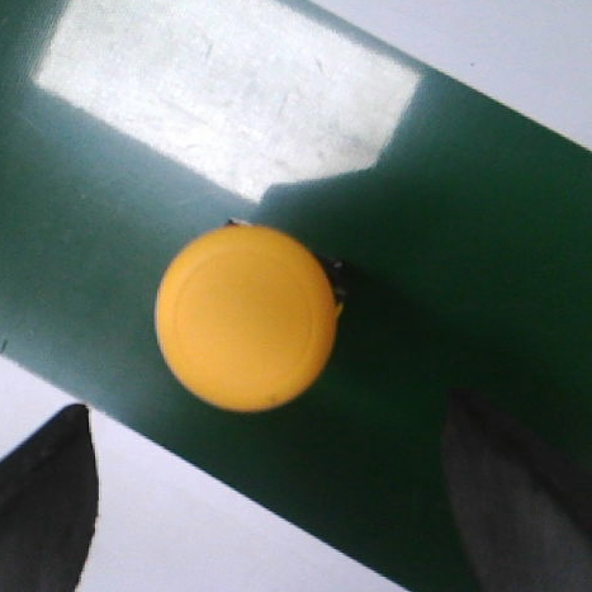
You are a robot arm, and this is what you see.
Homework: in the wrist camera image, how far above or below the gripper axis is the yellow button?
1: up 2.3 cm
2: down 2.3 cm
1
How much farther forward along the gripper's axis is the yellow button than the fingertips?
1.2 cm.
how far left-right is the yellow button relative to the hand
Left 0.6 cm.
